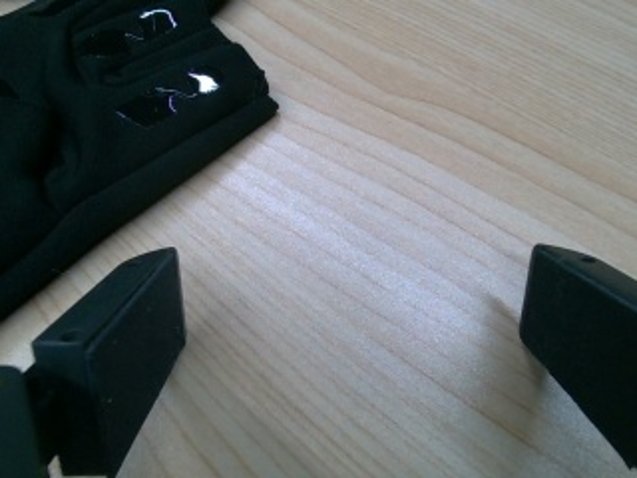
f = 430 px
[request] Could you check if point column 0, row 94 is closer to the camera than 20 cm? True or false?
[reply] True.
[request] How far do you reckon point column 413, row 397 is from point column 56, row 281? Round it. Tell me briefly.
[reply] 9 cm
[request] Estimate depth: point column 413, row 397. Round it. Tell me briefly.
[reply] 10 cm from the camera.
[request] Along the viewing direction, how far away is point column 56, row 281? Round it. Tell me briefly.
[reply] 11 cm or so.
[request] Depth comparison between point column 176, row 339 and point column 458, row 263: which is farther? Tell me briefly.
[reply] It would be point column 458, row 263.
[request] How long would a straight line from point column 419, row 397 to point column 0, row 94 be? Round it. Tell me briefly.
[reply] That's roughly 14 cm.
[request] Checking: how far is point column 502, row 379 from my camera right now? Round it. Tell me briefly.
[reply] 10 cm.
